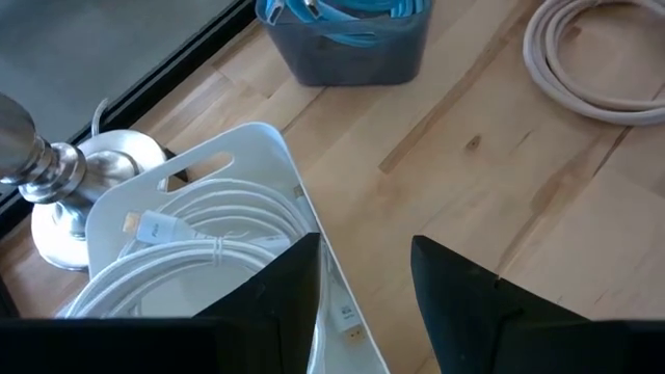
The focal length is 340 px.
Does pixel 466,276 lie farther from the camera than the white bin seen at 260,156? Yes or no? no
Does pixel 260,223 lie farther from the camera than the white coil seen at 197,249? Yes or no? yes
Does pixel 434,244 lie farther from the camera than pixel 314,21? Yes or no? no
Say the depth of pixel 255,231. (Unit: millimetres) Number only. 239
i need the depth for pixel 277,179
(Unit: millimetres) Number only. 251
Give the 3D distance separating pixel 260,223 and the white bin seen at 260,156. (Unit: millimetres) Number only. 48
